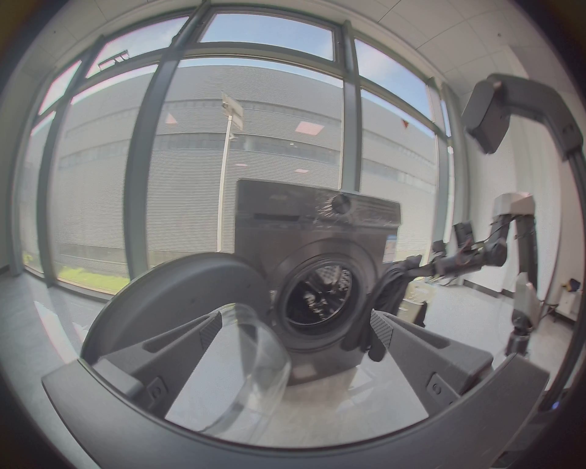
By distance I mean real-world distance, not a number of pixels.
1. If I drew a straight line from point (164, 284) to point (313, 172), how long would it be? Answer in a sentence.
Point (164, 284) and point (313, 172) are 111.5 centimeters apart.
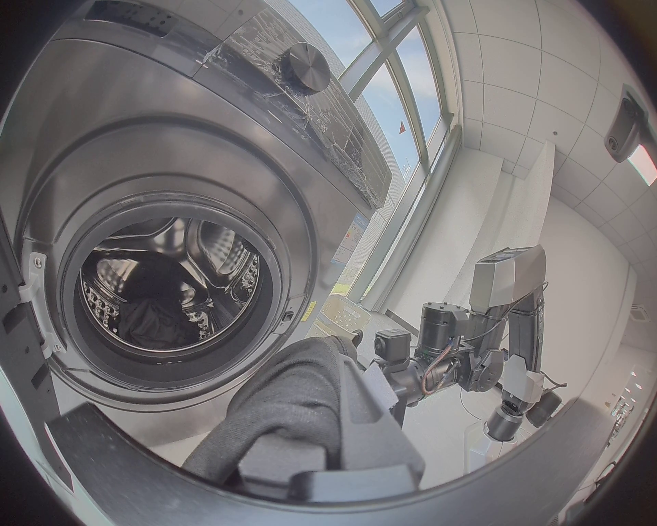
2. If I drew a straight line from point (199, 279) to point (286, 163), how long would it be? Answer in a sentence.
Point (199, 279) and point (286, 163) are 44.9 centimeters apart.
